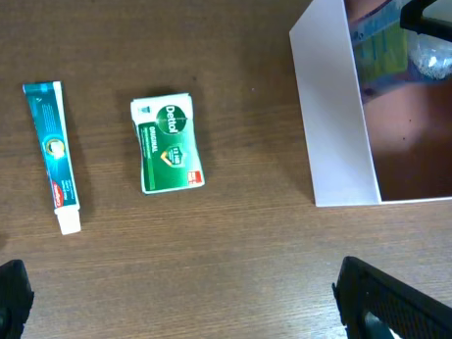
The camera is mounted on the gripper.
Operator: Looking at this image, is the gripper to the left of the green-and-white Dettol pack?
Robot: no
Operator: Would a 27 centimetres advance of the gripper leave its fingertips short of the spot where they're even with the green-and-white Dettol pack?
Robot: no
